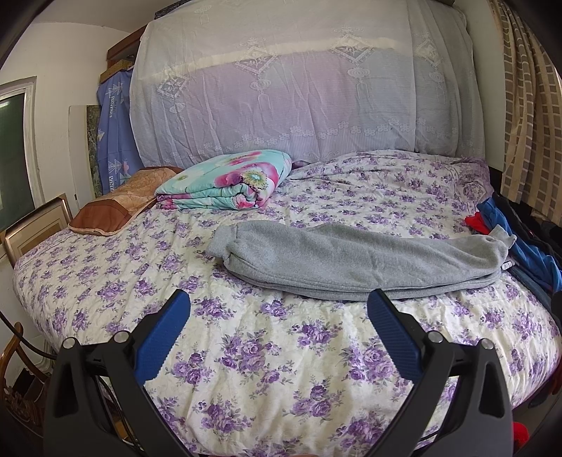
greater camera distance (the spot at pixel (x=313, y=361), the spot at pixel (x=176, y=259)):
the spot at pixel (x=176, y=259)
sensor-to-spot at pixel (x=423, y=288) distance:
29cm
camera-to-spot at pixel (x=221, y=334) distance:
26cm
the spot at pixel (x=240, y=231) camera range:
41cm
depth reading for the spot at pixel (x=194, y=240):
50cm
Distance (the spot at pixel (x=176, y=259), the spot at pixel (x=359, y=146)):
83cm
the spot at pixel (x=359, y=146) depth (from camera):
85cm
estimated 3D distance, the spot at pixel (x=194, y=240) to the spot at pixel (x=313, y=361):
39cm
